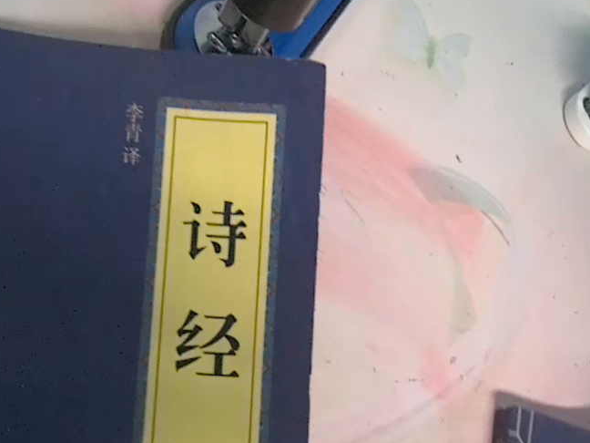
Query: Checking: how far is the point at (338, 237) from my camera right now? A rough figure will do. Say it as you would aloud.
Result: twenty-two centimetres
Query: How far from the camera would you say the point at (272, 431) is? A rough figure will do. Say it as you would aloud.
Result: fifteen centimetres
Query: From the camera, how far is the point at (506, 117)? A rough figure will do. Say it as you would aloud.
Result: twenty-eight centimetres
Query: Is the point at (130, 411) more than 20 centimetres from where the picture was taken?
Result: nope
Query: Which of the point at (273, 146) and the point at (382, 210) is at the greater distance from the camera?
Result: the point at (382, 210)
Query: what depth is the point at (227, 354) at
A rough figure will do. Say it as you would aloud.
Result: sixteen centimetres
